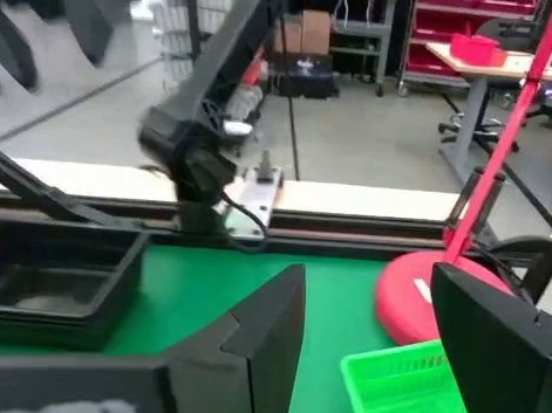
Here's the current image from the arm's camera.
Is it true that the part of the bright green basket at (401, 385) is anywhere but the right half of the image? no
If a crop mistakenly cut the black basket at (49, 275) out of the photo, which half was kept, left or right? right
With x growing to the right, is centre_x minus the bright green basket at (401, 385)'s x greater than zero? no
